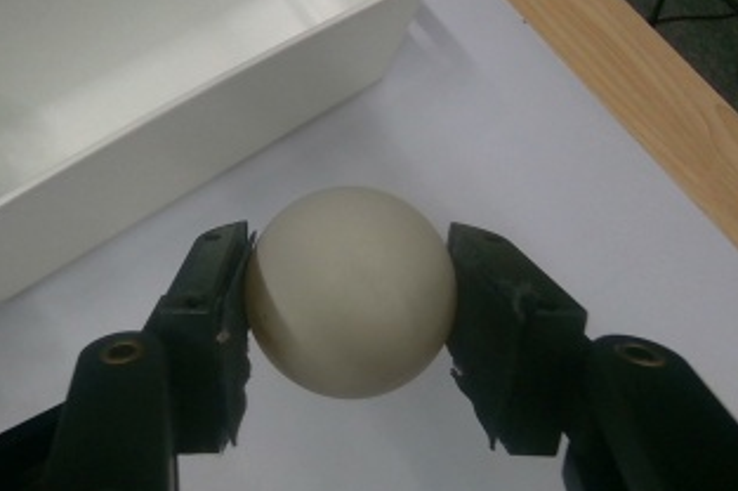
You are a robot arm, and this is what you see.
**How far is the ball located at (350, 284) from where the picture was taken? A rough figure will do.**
9 cm

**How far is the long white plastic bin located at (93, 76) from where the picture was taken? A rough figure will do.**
29 cm

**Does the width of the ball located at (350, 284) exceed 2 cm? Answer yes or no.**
yes

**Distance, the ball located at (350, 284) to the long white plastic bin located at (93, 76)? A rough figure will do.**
26 cm

